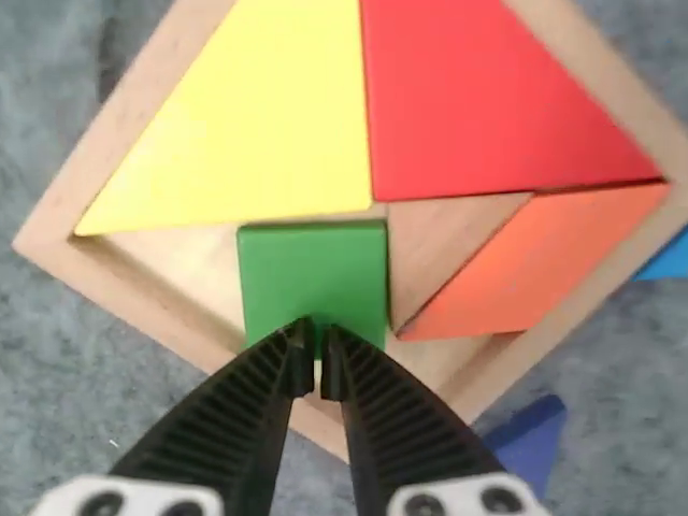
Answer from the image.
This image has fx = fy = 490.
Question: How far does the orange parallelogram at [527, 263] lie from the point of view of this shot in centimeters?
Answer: 12.6 cm

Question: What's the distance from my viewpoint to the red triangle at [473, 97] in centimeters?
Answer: 11.1 cm

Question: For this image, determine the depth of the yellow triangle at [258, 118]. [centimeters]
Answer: 10.9 cm

